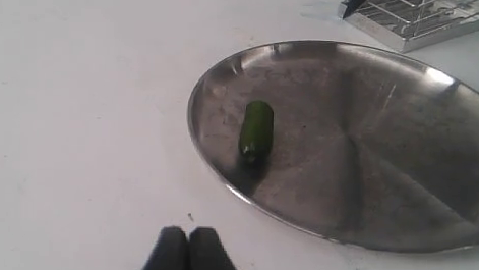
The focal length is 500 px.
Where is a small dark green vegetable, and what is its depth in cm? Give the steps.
Position in the image: (256, 129)
Endpoints: (240, 131), (271, 133)
Size in the image = sqrt((271 - 240)^2 + (133 - 131)^2) = 31 px
Actual size: about 2.3 cm
Depth = focal length * actual size / size in the image = 500 * 2.3 / 31 = 37.1 cm
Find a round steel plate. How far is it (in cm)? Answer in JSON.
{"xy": [386, 163], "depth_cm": 37.0}
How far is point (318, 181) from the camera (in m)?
0.349
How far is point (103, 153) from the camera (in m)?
0.368
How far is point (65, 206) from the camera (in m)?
0.322
